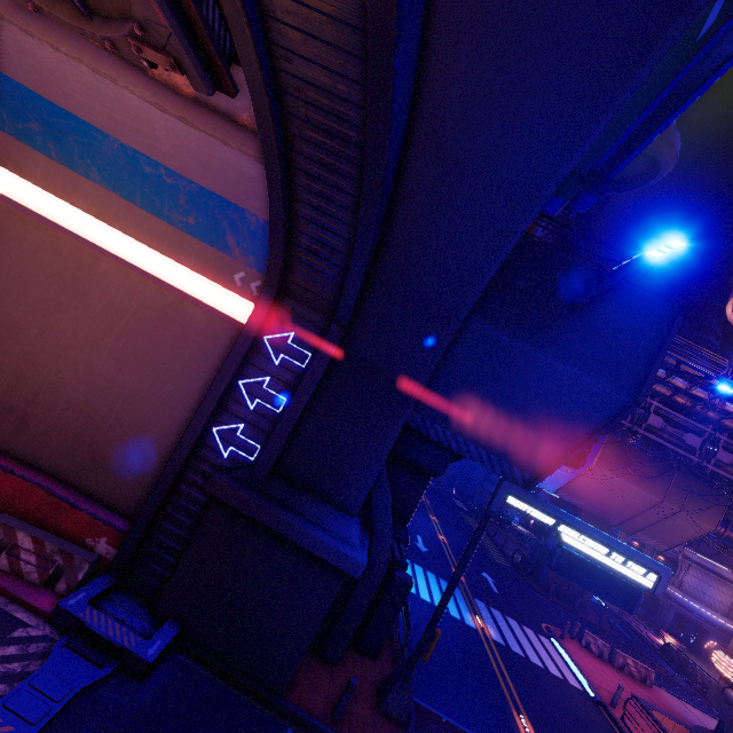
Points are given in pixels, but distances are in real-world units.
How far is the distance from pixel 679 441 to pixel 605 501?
303 inches

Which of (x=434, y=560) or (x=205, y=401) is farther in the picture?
(x=434, y=560)

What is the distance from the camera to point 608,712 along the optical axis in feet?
54.8

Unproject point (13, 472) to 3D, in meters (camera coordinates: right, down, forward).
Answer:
(-9.52, 2.85, 9.88)

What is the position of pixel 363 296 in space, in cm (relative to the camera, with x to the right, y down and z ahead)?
(-7, -181, 944)

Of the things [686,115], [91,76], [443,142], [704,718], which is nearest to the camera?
[443,142]

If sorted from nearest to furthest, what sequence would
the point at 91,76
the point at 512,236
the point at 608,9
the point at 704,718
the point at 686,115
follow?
the point at 608,9 < the point at 512,236 < the point at 91,76 < the point at 704,718 < the point at 686,115

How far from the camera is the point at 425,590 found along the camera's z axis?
19.4 m

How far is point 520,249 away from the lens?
389 inches

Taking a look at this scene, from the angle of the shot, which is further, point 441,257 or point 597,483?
point 597,483

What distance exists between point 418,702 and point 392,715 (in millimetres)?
1872

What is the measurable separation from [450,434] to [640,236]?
3547 inches

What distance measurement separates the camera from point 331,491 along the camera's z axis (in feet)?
32.2

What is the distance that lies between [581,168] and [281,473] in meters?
9.56

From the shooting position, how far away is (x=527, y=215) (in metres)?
6.34

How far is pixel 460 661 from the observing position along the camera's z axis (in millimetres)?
14812

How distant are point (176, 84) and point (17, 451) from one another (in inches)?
417

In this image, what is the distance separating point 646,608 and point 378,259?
55.1 metres

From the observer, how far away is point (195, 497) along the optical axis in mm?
9852

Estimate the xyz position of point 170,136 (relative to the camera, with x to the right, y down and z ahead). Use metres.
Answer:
(-4.50, -5.26, 8.39)

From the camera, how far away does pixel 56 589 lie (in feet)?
28.5

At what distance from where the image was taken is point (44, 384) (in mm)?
10492

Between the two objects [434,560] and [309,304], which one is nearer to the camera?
[309,304]
